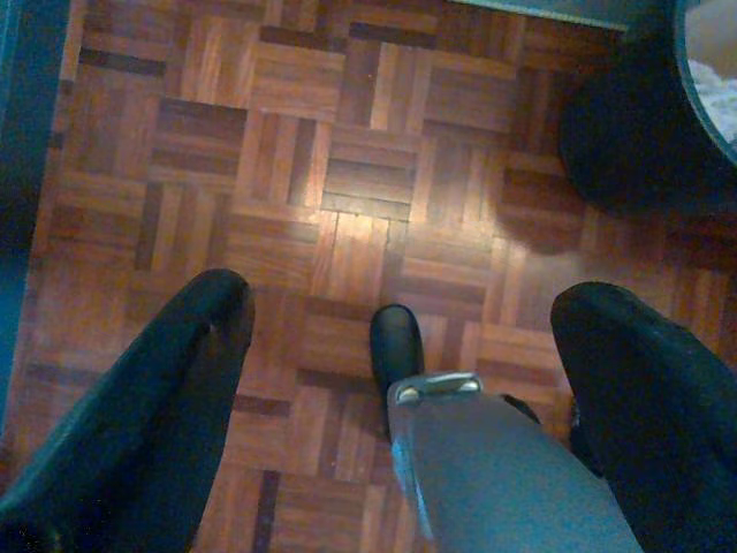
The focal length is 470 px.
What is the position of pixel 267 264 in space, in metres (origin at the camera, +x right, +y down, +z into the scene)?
(-0.146, -0.013, 0.647)

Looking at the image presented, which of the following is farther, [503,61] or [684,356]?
[503,61]

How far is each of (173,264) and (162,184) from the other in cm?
11.0

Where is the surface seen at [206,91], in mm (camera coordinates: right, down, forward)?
(-230, -251, 643)

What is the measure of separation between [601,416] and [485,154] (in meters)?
0.61

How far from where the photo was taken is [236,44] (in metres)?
0.64

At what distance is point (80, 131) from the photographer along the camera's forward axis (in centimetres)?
64.0

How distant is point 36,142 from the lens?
61.4cm

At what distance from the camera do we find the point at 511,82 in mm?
652

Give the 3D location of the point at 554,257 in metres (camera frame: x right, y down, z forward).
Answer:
(0.253, -0.023, 0.656)

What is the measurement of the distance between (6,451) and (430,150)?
71.6cm

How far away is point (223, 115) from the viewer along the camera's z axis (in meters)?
0.64

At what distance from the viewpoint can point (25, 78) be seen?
1.926ft

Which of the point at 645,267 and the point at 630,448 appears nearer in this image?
the point at 630,448

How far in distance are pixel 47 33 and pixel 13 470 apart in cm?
58.8

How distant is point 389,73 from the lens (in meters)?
0.65

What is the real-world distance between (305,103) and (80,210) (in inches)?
13.53

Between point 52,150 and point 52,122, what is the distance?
1.46 inches

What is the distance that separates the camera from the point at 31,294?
63.9 centimetres

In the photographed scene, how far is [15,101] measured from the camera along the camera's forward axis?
0.57 m

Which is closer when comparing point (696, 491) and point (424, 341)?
point (696, 491)
